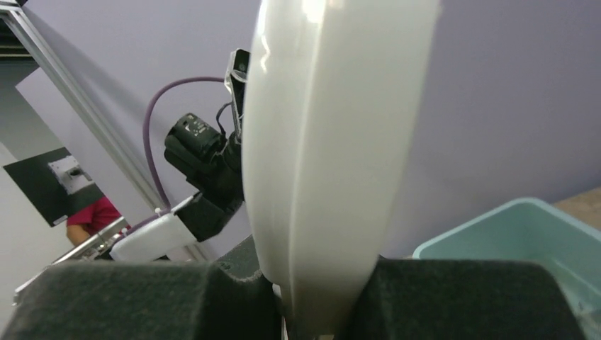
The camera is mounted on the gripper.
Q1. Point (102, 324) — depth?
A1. Roughly 3.1 centimeters.

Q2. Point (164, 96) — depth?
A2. Roughly 68.8 centimeters.

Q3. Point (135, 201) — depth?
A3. Roughly 97.9 centimeters.

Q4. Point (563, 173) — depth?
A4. Roughly 64.4 centimeters.

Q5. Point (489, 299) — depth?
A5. Roughly 3.2 centimeters.

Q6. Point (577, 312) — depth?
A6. Roughly 43.6 centimeters.

